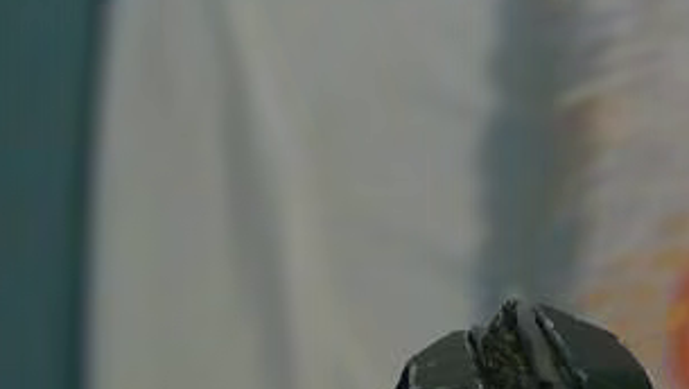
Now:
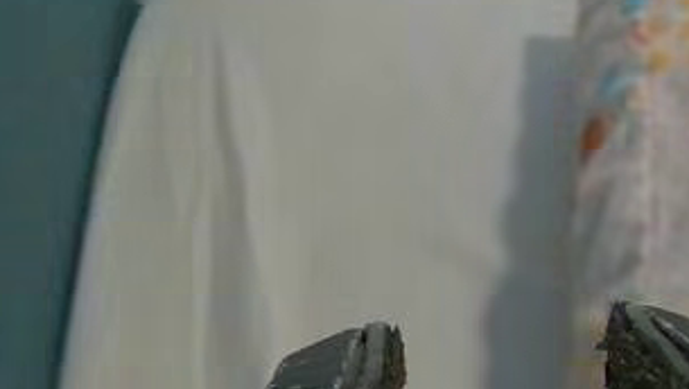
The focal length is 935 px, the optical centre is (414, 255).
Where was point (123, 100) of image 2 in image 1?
[121, 9]
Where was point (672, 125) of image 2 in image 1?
out of view
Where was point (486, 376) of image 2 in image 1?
[486, 200]
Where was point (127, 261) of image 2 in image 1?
[143, 147]
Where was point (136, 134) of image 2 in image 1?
[138, 37]
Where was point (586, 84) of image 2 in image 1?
out of view
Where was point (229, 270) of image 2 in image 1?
[239, 143]
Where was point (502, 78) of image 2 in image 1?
out of view
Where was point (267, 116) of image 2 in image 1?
[260, 6]
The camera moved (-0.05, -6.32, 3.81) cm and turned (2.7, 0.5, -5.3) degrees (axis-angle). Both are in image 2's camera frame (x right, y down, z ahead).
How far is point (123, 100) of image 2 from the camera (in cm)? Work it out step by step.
Match in image 1: (121, 9)
Lens distortion: small
Corrected for the turn = (121, 9) rotated by (-2.7, -0.5, 5.3) degrees = (137, 29)
Parallax in y = 29 - 100 = -71 px
Pixels from centre = 29 - 255 = -226 px
Depth = (focal length · move down - pixels from centre · move ahead) / parallax = (935 · (-6.32) - (-226) · 3.81) / (-71) = (-5909.2 - (-861.06)) / (-71) = -5048.14 / (-71) = 71.1 cm
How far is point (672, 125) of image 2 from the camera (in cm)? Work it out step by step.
Match in image 1: out of view, so can't triangulate
Depth by eye ≈ 37.8 cm
